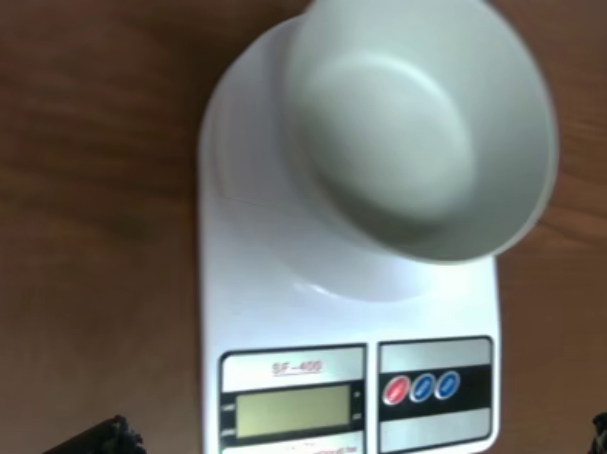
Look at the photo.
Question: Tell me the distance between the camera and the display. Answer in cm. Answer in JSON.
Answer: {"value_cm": 23}

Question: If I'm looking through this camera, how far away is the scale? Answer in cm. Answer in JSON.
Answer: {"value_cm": 23}

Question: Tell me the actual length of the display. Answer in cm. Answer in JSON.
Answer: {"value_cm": 5}

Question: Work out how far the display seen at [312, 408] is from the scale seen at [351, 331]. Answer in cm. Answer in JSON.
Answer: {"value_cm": 4}

